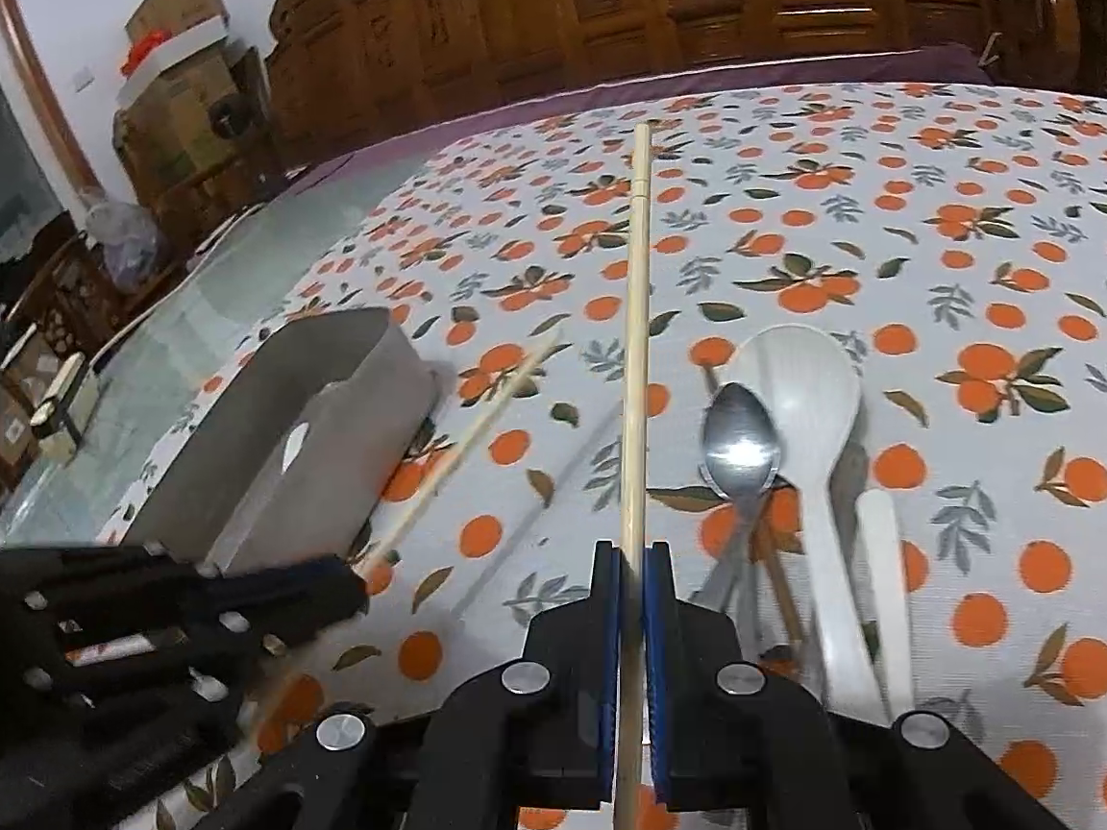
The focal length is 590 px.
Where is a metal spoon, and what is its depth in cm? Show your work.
Pixel: (743, 451)
Opposite edges: (735, 583), (743, 387)
Size in pixels = sqrt((743 - 735)^2 + (583 - 387)^2) = 196 px
Real size: about 7.2 cm
Depth = focal length * real size / size in pixels = 590 * 7.2 / 196 = 21.7 cm
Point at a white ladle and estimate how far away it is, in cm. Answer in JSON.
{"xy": [797, 369], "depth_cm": 22.1}
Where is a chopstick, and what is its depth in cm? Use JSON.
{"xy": [529, 364], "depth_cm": 31.6}
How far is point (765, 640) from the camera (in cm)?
17.7
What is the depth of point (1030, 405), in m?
0.20
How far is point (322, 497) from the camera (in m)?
0.24
